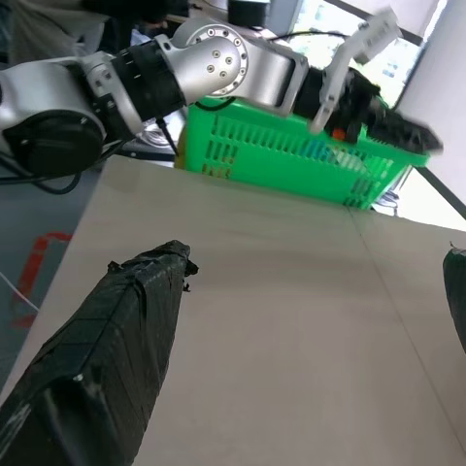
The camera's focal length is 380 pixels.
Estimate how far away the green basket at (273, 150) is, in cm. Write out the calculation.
Real span ≈ 31.9 cm
Edge pixels: (187, 131), (396, 177)
Span in pixels = √((396 − 187)² + (177 − 131)²) = 214 px
Distance from the camera = focal length × real span ÷ span in pixels = 380 × 31.9 ÷ 214 = 56.6 cm
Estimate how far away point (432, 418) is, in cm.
35.5
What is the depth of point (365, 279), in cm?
49.7
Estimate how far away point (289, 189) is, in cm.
59.6
